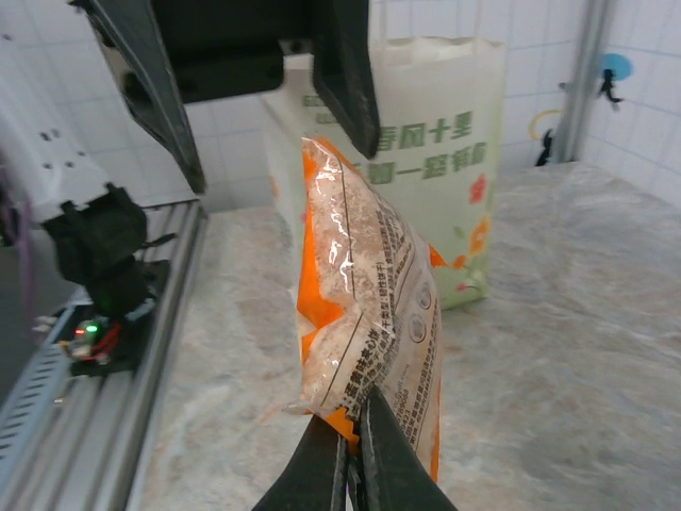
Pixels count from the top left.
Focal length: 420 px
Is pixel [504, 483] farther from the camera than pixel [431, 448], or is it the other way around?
Pixel [504, 483]
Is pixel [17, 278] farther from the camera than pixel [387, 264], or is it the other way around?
Pixel [17, 278]
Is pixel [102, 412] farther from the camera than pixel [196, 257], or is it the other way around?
Pixel [196, 257]
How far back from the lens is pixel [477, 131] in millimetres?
~336mm
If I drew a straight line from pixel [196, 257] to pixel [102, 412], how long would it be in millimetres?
~265mm
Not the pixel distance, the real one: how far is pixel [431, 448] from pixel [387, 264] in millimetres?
~56mm
